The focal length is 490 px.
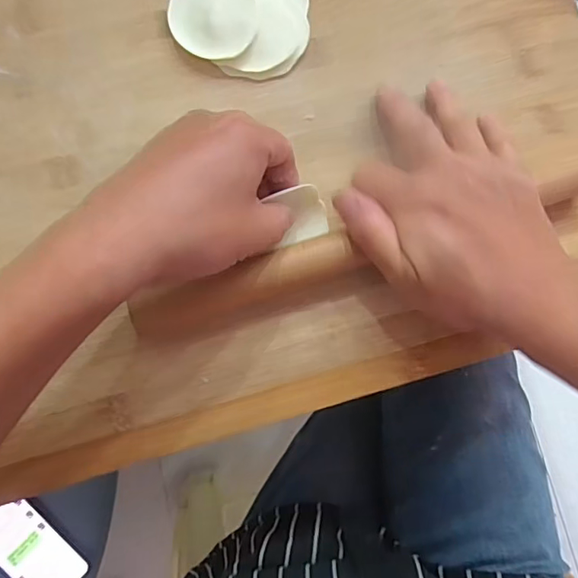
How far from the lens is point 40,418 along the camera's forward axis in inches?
11.17

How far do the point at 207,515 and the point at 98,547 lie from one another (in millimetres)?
224

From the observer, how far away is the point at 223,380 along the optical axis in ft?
0.979

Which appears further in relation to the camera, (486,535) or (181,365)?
(486,535)

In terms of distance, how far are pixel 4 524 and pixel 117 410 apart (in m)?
0.393

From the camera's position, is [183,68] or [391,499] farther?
[391,499]

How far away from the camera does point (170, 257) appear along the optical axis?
0.211 metres

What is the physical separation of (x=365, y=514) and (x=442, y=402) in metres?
0.127

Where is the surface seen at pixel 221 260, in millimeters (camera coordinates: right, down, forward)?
(-32, -14, 232)

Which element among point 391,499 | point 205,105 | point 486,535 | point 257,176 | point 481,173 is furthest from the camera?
point 391,499

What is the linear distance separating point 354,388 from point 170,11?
27.6 centimetres

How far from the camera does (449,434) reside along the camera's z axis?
1.422 feet

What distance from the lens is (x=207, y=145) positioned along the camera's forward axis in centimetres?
23.0

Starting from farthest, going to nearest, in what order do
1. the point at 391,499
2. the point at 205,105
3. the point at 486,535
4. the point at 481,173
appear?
the point at 391,499 → the point at 486,535 → the point at 205,105 → the point at 481,173

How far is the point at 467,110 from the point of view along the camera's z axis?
32.1cm

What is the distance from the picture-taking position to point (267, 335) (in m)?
0.303

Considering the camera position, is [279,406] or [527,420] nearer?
[279,406]

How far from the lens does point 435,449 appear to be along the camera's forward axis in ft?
1.428

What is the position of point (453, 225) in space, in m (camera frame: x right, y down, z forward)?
(0.086, -0.033, 0.262)

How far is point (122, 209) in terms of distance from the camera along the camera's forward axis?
0.212 meters

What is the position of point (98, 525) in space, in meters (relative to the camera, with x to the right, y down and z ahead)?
(-0.224, 0.278, 0.579)

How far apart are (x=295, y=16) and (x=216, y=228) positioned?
0.195 m

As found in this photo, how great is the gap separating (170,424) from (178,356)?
4.0 cm
